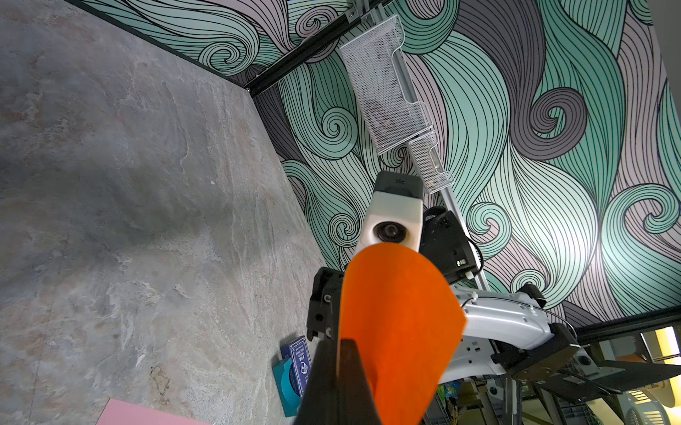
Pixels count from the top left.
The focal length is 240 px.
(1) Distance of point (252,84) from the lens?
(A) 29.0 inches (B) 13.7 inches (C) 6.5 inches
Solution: (A) 29.0 inches
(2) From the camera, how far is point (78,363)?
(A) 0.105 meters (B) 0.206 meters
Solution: (B) 0.206 meters
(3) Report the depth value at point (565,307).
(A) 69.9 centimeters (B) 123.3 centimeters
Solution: (A) 69.9 centimeters
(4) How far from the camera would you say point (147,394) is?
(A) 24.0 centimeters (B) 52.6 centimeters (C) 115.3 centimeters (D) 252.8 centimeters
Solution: (A) 24.0 centimeters
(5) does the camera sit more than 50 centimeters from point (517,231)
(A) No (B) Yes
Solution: (B) Yes
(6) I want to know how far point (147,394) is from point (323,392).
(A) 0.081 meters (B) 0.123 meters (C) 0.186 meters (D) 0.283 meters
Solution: (D) 0.283 meters
